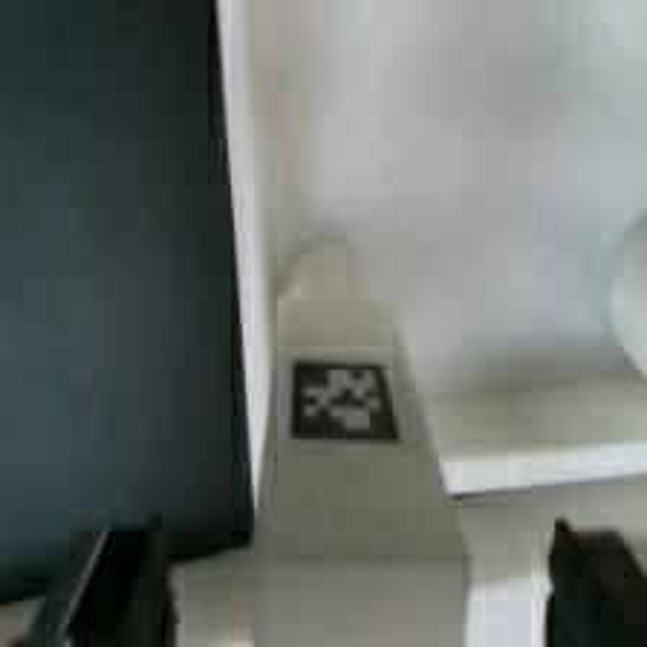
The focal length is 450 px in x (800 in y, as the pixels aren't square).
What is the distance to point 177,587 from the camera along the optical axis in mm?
169

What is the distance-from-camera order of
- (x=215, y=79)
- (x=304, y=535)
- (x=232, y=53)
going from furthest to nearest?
(x=215, y=79) → (x=232, y=53) → (x=304, y=535)

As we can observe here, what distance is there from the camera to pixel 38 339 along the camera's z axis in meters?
0.16

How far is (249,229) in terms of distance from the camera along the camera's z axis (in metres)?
0.12

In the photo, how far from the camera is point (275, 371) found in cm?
9.7

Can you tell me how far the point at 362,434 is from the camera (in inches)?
3.32

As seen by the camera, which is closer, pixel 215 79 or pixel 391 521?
pixel 391 521

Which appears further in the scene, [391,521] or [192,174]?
[192,174]

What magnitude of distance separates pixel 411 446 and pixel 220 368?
9.5 centimetres

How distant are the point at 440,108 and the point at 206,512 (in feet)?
0.38

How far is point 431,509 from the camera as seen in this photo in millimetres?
73

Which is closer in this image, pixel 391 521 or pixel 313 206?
pixel 391 521

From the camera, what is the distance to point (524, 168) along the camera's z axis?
15.2 centimetres

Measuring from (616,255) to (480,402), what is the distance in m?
0.06

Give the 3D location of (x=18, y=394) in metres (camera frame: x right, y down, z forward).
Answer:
(-0.108, 0.015, 0.160)

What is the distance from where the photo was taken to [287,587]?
0.213 feet

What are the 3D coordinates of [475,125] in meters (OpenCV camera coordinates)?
(0.048, -0.035, 0.148)

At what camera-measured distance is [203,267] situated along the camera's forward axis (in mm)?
155

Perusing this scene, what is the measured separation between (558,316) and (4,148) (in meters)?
0.19

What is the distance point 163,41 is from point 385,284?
3.28 inches

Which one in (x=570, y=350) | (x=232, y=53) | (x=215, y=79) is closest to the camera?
(x=232, y=53)

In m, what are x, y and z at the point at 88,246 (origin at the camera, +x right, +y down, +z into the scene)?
(-0.080, -0.013, 0.152)

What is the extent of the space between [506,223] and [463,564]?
0.343ft
